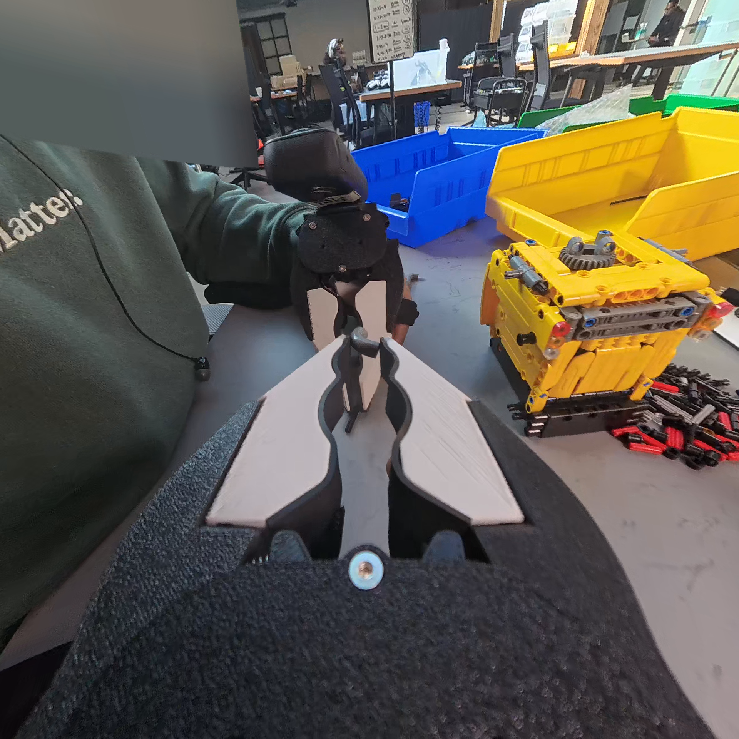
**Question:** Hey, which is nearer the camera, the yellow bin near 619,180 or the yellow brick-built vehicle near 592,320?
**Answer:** The yellow brick-built vehicle.

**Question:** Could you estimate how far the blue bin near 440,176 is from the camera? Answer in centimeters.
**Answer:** Around 40.8cm.

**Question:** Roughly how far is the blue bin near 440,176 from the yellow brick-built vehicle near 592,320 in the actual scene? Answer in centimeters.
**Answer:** Around 34.0cm.

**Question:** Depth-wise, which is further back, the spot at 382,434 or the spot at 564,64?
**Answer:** The spot at 564,64.

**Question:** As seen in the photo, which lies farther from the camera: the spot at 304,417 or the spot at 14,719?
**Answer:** The spot at 14,719.

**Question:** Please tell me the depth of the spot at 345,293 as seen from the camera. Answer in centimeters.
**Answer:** Around 26.4cm.

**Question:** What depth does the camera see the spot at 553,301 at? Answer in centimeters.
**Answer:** Around 17.0cm.

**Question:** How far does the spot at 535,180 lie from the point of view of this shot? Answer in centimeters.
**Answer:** Around 43.2cm.

